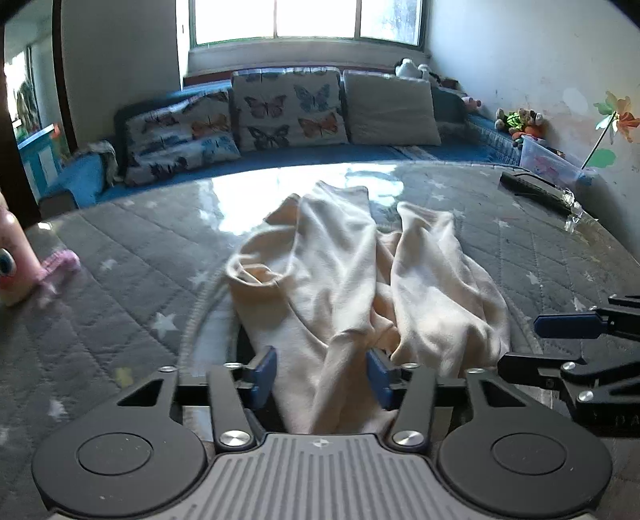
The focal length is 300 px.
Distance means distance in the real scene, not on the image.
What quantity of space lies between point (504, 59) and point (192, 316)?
238.3 centimetres

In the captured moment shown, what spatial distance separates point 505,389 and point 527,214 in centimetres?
46.0

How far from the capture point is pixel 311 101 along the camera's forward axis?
1439mm

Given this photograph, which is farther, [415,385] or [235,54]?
[235,54]

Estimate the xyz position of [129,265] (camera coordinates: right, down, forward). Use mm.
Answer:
(-220, -17, 285)

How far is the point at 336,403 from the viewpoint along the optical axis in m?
0.152

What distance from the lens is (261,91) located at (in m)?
1.354

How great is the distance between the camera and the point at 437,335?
181mm

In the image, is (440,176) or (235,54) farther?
(235,54)

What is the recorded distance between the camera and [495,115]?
1.655 meters

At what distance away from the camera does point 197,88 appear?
1.369m

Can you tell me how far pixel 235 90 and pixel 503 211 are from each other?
1524 mm

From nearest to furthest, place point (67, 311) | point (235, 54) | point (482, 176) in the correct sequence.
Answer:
point (67, 311) < point (482, 176) < point (235, 54)

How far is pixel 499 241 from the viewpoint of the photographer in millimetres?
342

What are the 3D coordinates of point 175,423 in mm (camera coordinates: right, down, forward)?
(-37, 36, 62)

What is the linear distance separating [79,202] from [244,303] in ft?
3.966

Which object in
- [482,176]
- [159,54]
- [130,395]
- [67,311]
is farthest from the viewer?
[159,54]

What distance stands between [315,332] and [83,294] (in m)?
0.261

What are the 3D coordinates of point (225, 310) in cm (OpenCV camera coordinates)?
(-8.3, 2.5, 24.5)

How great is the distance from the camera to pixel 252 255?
0.291m

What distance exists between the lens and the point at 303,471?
50mm

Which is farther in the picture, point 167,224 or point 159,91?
point 159,91

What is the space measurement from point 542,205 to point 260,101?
1.460 meters
